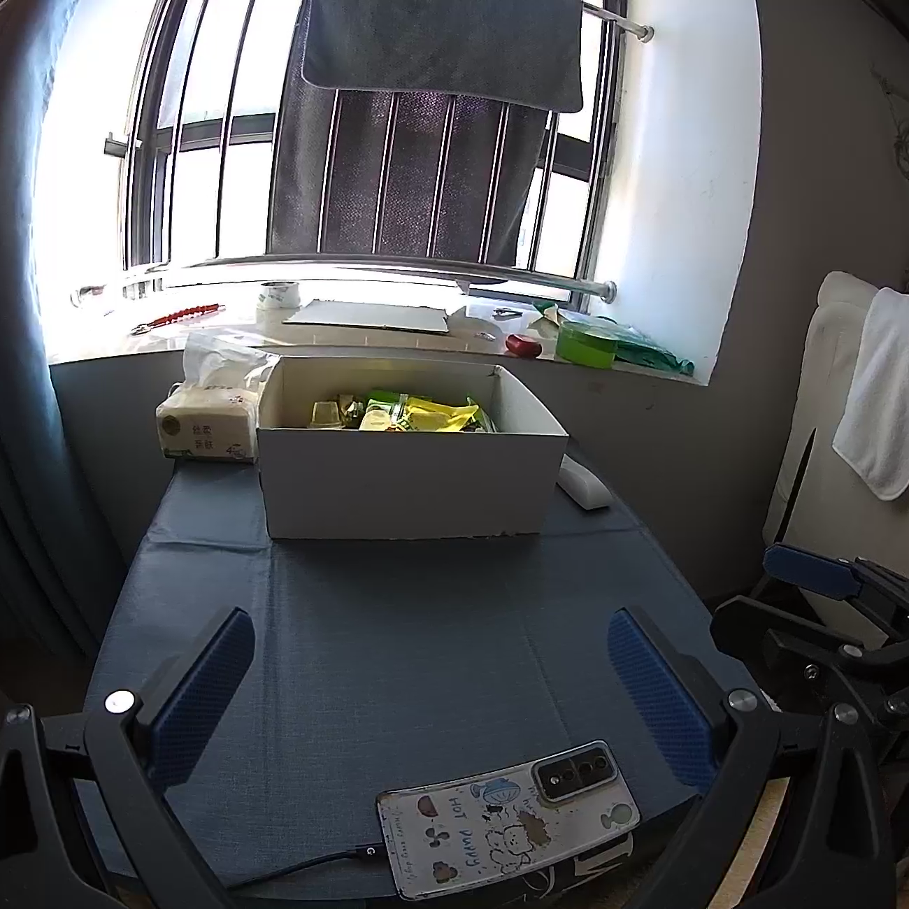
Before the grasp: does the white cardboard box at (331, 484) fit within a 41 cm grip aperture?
Yes
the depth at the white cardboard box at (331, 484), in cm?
37.5 cm
